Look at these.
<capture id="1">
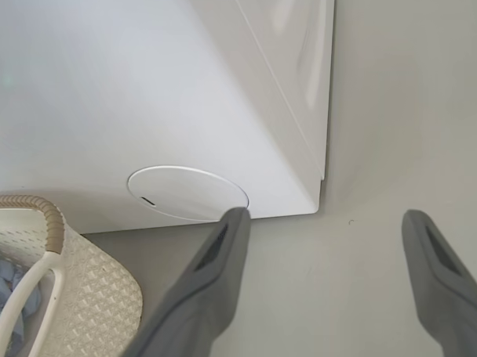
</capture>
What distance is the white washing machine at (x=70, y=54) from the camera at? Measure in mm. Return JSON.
{"value_mm": 233}

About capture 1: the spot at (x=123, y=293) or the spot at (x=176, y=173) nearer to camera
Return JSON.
{"value": "spot at (x=176, y=173)"}

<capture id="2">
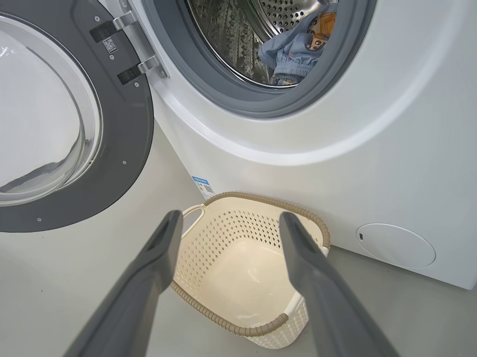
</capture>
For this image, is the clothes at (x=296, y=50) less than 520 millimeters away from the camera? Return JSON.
{"value": true}

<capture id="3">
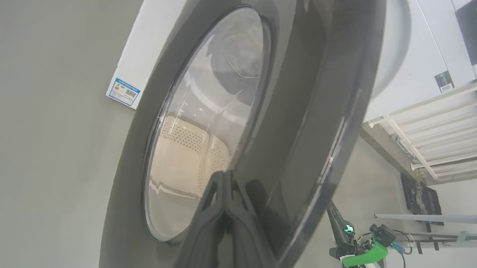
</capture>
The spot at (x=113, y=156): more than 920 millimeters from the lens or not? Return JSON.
{"value": false}

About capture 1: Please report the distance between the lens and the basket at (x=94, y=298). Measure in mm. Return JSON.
{"value_mm": 357}

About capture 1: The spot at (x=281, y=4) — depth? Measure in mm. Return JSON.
{"value_mm": 307}

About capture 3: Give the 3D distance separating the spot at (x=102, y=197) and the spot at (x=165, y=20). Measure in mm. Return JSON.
{"value_mm": 455}

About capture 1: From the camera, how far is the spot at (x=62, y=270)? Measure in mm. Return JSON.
{"value_mm": 320}

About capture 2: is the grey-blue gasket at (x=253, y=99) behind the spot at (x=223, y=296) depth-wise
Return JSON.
{"value": false}

